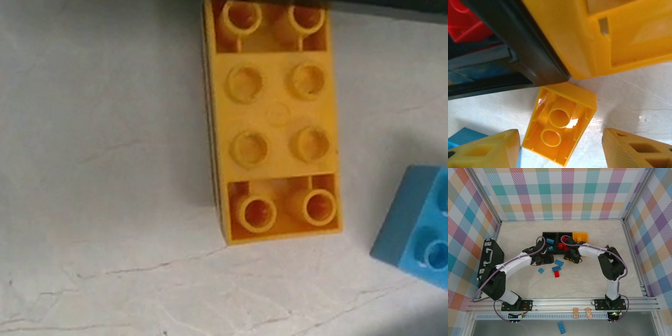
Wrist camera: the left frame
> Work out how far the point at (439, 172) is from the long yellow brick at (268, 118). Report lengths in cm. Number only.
5.1
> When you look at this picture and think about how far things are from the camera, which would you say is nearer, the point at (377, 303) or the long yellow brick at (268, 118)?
long yellow brick at (268, 118)
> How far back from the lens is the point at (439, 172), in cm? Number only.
14.9
